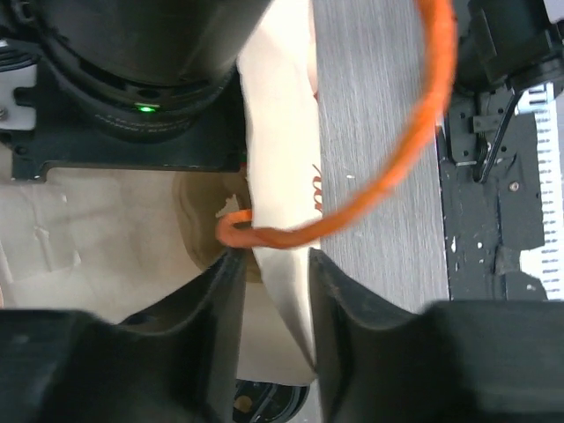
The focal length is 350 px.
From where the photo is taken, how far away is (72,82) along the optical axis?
97 millimetres

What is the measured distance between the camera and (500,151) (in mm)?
369

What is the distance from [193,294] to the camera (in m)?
0.093

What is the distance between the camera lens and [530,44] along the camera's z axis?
236 millimetres

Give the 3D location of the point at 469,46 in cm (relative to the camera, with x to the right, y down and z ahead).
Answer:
(17.7, -15.9, 32.6)

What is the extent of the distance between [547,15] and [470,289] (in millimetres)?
268

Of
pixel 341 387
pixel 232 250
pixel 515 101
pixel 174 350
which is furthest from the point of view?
pixel 515 101

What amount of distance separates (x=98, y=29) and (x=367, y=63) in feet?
1.170

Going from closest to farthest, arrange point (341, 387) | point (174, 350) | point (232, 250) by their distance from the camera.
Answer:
point (174, 350) < point (341, 387) < point (232, 250)

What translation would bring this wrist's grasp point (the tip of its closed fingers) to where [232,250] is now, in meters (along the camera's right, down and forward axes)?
(-0.017, -0.003, -0.009)

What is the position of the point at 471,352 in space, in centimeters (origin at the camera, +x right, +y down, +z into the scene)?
(1.8, 1.3, 3.3)

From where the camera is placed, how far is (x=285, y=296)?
0.484 feet

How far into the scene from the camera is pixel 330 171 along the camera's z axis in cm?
38.0

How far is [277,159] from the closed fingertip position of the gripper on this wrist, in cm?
4.2

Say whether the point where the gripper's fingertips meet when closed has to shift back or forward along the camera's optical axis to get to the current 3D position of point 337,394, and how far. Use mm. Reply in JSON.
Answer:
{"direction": "back", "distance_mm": 65}

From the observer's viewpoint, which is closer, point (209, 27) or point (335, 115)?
point (209, 27)

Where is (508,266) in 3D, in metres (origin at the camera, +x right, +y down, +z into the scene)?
(0.249, 0.059, 0.377)

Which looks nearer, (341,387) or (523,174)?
(341,387)

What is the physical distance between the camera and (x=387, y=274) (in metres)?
0.385

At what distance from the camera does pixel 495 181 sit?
373mm

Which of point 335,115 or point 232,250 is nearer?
point 232,250

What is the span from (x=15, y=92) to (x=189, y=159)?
63 mm

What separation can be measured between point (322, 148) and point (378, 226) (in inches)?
4.14

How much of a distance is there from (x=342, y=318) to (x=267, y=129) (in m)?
0.098

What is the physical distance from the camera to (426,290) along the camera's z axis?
384 millimetres

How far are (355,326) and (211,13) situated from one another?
0.062 m

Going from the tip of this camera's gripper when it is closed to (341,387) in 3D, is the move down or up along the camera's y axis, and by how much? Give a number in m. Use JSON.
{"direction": "down", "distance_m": 0.022}
